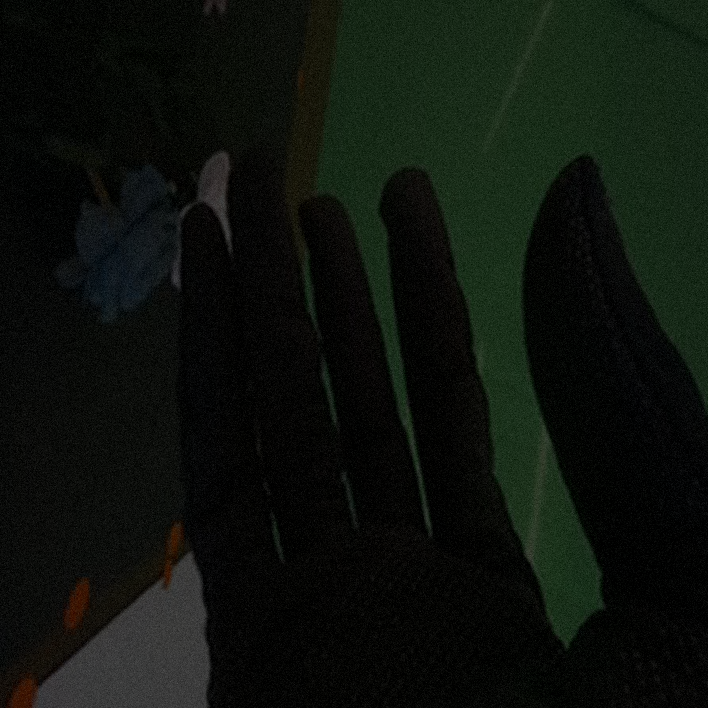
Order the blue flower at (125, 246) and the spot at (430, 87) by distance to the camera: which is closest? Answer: blue flower at (125, 246)
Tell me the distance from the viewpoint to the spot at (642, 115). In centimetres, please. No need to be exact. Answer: 74
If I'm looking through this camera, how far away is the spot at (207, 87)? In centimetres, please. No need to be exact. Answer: 24
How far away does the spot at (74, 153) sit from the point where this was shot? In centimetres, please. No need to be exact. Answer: 14
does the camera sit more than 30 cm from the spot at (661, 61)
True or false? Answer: true
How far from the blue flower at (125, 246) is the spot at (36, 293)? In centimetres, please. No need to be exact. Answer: 4
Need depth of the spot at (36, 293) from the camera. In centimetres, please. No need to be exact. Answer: 15
